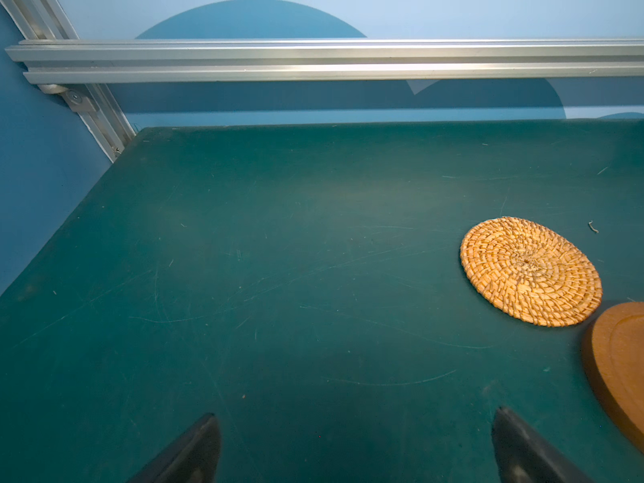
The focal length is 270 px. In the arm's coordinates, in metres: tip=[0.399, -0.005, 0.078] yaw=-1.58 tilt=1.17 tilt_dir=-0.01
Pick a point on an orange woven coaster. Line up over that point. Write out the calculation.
Orange woven coaster: pixel (532, 274)
Where the gripper would land: (350, 455)
Gap right in the image ≈ 0.145 m
Gap up in the image ≈ 0.111 m
Image right, in the arm's axes = (cos(yaw), sin(yaw)) = (cos(-1.58), sin(-1.58)) = (-0.009, -1.000)
Image up, in the arm's axes = (-sin(yaw), cos(yaw)) = (1.000, -0.009)
Move = gap right × image right + gap up × image up = 0.145 × (-0.009, -1.000) + 0.111 × (1.000, -0.009) = (0.110, -0.146) m
New position = tip + move = (0.399, -0.005) + (0.110, -0.146) = (0.509, -0.151) m
Distance to move = √(0.110² + (-0.146)²) = 0.183 m
Already lined up (within 0.02 m)? 0.183 ≥ 0.02, so no
